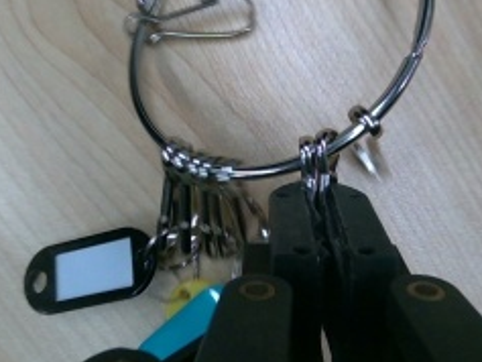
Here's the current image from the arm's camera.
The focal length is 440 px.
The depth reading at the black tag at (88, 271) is 5.3 inches.
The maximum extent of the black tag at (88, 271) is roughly 1.7 inches.
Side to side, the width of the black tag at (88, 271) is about 0.8 inches.
